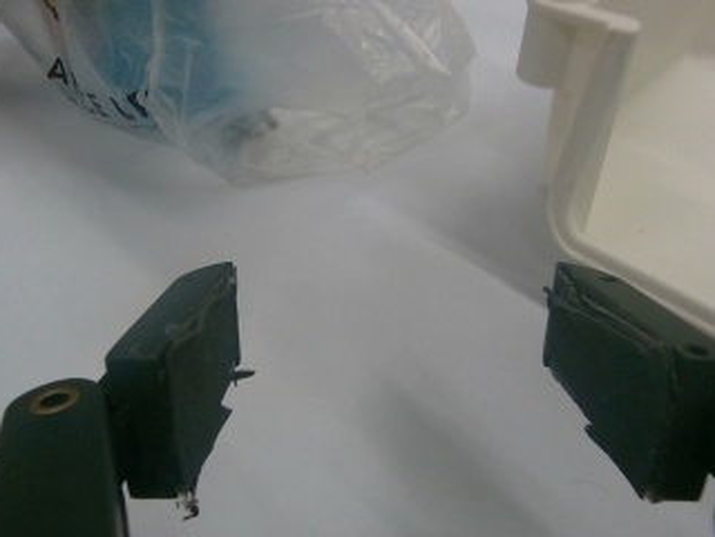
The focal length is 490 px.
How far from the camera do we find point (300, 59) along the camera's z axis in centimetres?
18.6

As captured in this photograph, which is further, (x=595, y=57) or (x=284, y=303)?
(x=284, y=303)

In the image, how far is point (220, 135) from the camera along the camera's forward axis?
20.3cm

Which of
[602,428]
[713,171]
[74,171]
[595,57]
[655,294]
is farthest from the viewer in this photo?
[74,171]

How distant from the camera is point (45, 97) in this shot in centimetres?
27.8

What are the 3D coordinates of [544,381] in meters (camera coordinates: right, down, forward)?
(0.058, 0.035, 0.151)

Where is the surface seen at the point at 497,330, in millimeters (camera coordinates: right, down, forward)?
(47, 21, 164)

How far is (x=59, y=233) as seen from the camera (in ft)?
0.666

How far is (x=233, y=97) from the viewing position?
0.189m

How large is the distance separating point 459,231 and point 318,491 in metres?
0.110

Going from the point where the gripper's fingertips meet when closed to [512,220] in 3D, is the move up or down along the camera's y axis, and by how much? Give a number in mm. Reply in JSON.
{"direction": "up", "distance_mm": 28}

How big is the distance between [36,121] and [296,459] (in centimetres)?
24.1

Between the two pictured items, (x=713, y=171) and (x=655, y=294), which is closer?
(x=655, y=294)

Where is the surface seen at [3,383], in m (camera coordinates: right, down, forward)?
(-0.118, 0.038, 0.158)

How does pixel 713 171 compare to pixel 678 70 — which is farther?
pixel 678 70

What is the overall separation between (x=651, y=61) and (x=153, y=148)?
9.73 inches

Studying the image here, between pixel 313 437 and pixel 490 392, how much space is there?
2.19 inches

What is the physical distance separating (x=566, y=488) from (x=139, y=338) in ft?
0.388

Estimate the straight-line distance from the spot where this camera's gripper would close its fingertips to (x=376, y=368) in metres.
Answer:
0.050

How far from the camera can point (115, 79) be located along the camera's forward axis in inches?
8.19

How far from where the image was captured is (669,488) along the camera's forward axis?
0.071 meters

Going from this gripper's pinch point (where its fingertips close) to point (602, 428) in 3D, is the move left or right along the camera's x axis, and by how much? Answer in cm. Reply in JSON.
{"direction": "right", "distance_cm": 3.3}

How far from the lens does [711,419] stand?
67 mm

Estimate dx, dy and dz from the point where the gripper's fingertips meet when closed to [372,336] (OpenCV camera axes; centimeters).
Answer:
(-0.3, 1.4, 5.2)

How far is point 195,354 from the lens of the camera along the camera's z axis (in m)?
0.076

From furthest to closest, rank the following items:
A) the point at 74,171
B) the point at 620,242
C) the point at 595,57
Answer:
1. the point at 74,171
2. the point at 620,242
3. the point at 595,57

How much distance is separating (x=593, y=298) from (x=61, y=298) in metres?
0.181
